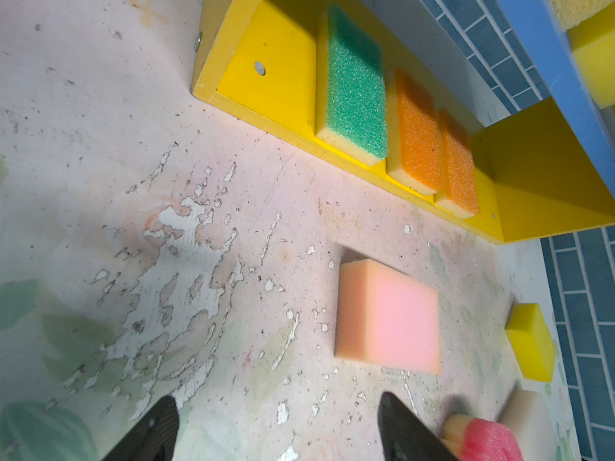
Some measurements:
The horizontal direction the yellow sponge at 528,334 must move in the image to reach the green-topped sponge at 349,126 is left.
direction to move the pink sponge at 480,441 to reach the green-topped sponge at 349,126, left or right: left
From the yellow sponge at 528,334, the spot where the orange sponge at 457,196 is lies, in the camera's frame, 15.6 centimetres left, 16.9 centimetres up and 7.7 centimetres back.
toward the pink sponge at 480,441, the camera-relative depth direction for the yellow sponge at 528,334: closer
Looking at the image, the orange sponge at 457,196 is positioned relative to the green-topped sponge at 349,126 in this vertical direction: down.
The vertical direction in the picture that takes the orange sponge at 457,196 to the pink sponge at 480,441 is down.
